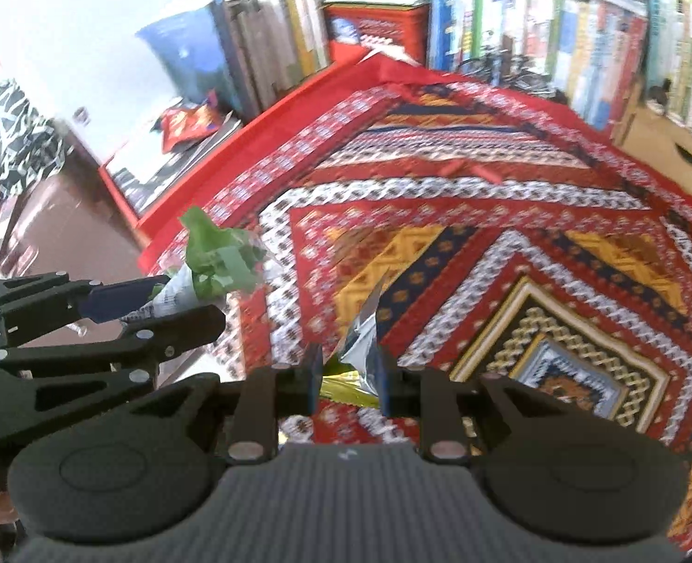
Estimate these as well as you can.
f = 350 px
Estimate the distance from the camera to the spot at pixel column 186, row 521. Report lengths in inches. 1.5 inches
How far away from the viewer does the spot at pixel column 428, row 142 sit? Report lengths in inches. 17.6 inches
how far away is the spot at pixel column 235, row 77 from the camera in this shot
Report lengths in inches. 18.2 inches
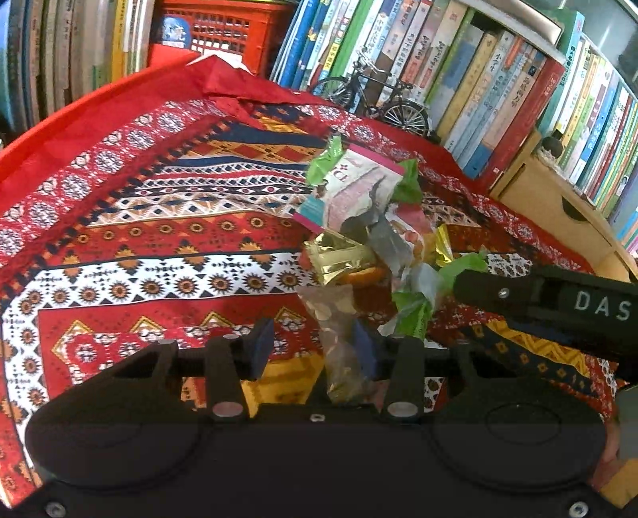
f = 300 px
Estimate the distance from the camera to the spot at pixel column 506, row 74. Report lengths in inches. 11.1 inches
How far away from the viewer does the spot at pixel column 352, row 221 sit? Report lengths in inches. 7.8 inches
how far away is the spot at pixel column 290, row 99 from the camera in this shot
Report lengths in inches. 13.2 inches
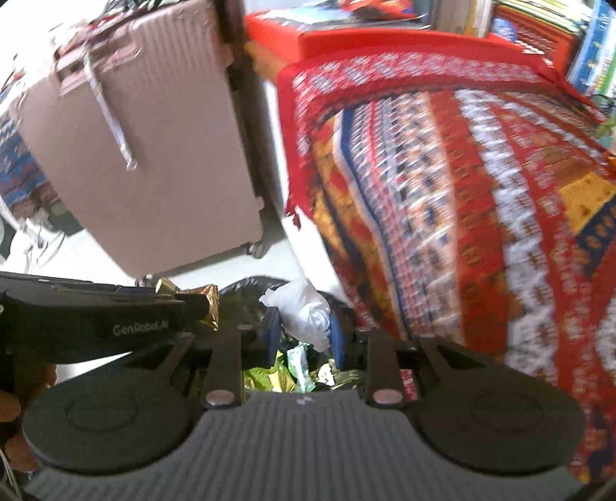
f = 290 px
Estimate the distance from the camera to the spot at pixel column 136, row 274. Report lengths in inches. 31.8 inches
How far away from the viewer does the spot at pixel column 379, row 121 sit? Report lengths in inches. 8.4 inches
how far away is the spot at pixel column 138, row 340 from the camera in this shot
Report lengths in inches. 3.9 inches
